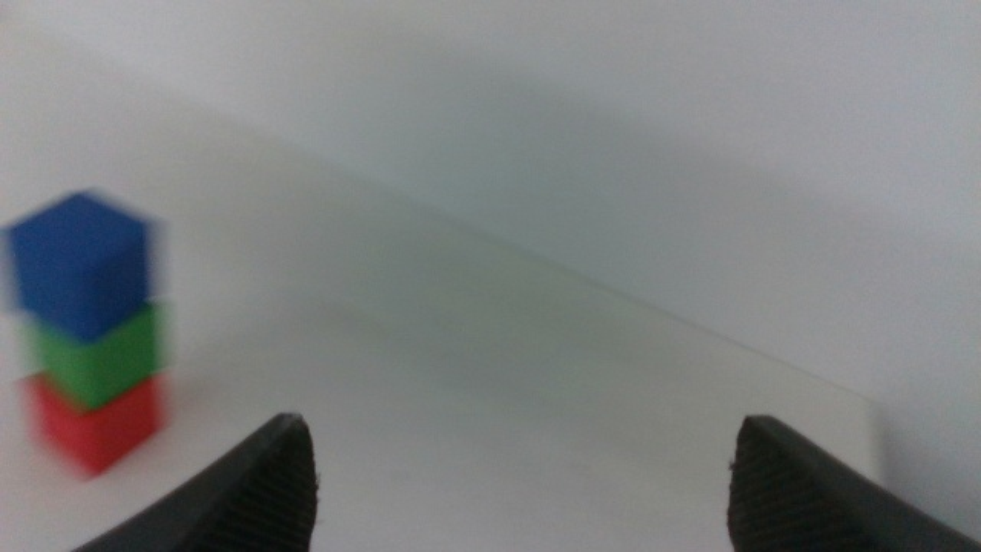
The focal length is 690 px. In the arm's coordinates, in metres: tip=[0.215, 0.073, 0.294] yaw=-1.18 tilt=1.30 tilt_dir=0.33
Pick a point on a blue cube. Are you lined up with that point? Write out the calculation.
Blue cube: at (80, 252)
Spot straight below the gripper: below the picture
Offset right in the picture: about -0.178 m
Offset up in the picture: about 0.202 m
Picture right, in the arm's axes = (cos(yaw), sin(yaw)) = (cos(-1.18), sin(-1.18)) = (0.381, -0.925)
Picture up, in the arm's axes = (-sin(yaw), cos(yaw)) = (0.925, 0.381)
Move = offset right * picture right + offset up * picture up = -0.178 * (0.381, -0.925) + 0.202 * (0.925, 0.381) = (0.119, 0.242) m
Target = tip + move = (0.215, 0.073) + (0.119, 0.242) = (0.334, 0.315) m
Distance to move = sqrt(0.119^2 + 0.242^2) = 0.270 m
Lined up (within 0.02 m)? 0.270 >= 0.02, so no
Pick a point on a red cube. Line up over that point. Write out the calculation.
Red cube: at (97, 434)
Spot straight below the gripper: below the picture
Offset right in the picture: about -0.172 m
Offset up in the picture: about 0.184 m
Picture right, in the arm's axes = (cos(yaw), sin(yaw)) = (cos(-1.18), sin(-1.18)) = (0.381, -0.925)
Picture up, in the arm's axes = (-sin(yaw), cos(yaw)) = (0.925, 0.381)
Move = offset right * picture right + offset up * picture up = -0.172 * (0.381, -0.925) + 0.184 * (0.925, 0.381) = (0.105, 0.229) m
Target = tip + move = (0.215, 0.073) + (0.105, 0.229) = (0.320, 0.302) m
Distance to move = sqrt(0.105^2 + 0.229^2) = 0.252 m
Lined up before moving (within 0.02 m)? 0.252 >= 0.02, so no
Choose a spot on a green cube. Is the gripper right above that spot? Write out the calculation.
Green cube: at (94, 370)
Spot straight below the gripper: below the picture
Offset right in the picture: about -0.172 m
Offset up in the picture: about 0.190 m
Picture right, in the arm's axes = (cos(yaw), sin(yaw)) = (cos(-1.18), sin(-1.18)) = (0.381, -0.925)
Picture up, in the arm's axes = (-sin(yaw), cos(yaw)) = (0.925, 0.381)
Move = offset right * picture right + offset up * picture up = -0.172 * (0.381, -0.925) + 0.190 * (0.925, 0.381) = (0.110, 0.231) m
Target = tip + move = (0.215, 0.073) + (0.110, 0.231) = (0.325, 0.304) m
Distance to move = sqrt(0.110^2 + 0.231^2) = 0.256 m
Lined up (within 0.02 m)? 0.256 >= 0.02, so no
